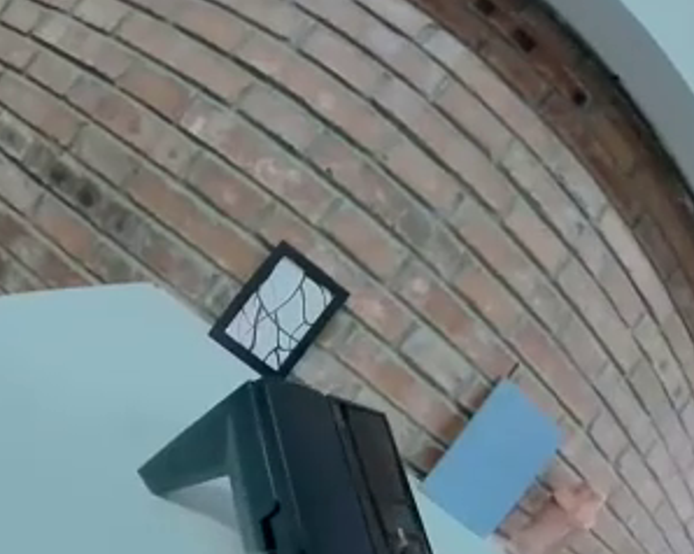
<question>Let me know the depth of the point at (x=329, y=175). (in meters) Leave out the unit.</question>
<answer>0.467</answer>
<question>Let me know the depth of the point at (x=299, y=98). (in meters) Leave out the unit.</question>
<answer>0.466</answer>
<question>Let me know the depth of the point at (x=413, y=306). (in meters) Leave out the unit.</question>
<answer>0.474</answer>
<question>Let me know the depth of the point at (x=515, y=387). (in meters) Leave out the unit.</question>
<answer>0.474</answer>
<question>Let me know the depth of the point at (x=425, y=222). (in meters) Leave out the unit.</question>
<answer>0.477</answer>
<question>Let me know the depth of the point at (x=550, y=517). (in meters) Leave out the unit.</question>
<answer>0.432</answer>
